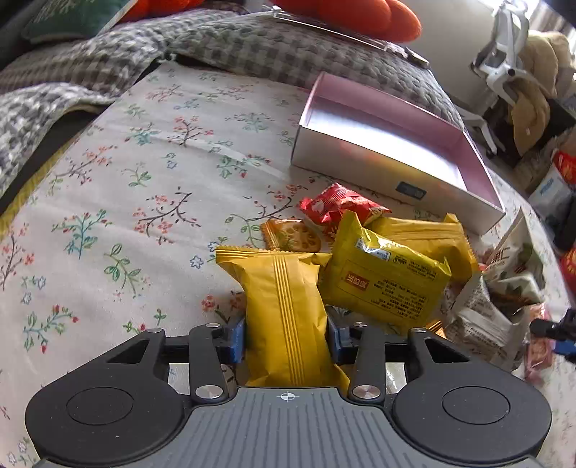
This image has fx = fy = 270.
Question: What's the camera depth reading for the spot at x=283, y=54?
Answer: 34.9 cm

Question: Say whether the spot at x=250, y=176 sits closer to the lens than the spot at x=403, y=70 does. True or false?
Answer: True

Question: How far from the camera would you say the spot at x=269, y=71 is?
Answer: 36.7 cm

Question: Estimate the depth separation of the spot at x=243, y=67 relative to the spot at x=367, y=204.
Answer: 16.8 cm

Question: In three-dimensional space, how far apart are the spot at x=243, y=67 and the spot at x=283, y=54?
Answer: 6.9 cm

